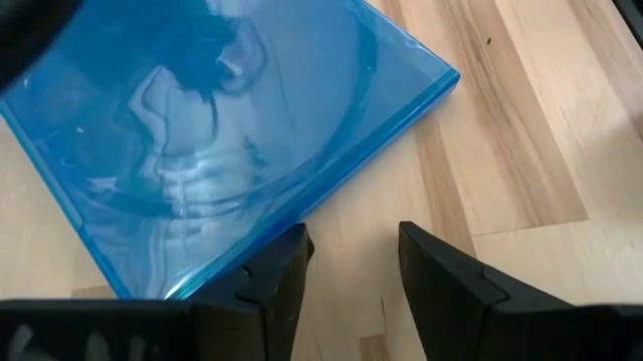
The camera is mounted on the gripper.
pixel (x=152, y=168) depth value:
5 inches
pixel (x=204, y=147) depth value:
5 inches
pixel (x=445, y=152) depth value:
5 inches
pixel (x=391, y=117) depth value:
5 inches
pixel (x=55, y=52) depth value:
5 inches
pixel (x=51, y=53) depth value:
5 inches
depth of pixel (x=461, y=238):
4 inches
